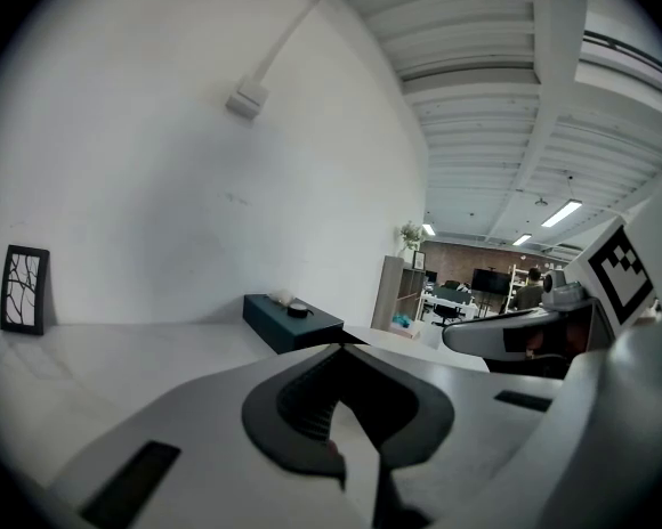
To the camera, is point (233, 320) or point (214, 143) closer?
point (214, 143)

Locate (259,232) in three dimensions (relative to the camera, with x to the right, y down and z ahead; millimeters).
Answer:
(-191, -86, 443)

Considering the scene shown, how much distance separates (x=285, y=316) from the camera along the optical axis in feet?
1.204

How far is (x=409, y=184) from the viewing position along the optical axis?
123.4 centimetres

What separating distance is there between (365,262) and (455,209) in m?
3.401

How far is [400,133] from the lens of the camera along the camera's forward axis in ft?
3.267

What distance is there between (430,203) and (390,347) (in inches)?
142.62

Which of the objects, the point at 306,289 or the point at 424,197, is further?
the point at 424,197

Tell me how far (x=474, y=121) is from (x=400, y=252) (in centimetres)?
158.4

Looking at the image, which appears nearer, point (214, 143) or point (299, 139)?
point (214, 143)

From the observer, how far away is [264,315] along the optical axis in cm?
36.3

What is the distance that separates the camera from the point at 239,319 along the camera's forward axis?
16.91 inches

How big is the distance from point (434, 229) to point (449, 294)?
7.192 ft

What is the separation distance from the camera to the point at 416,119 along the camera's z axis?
1.235m

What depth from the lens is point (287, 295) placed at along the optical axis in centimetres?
44.4

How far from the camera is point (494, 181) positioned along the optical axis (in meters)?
1.761

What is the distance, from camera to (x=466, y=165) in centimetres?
173.9

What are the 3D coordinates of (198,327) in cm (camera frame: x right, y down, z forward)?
(-30.6, 14.6, 33.5)

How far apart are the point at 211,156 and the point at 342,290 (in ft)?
2.201

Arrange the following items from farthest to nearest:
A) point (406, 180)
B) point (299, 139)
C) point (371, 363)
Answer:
point (406, 180), point (299, 139), point (371, 363)

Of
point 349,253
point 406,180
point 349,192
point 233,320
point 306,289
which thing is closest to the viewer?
point 233,320

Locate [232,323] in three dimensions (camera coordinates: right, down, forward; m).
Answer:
(-0.254, 0.151, 0.404)

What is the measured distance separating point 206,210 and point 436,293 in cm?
362.5
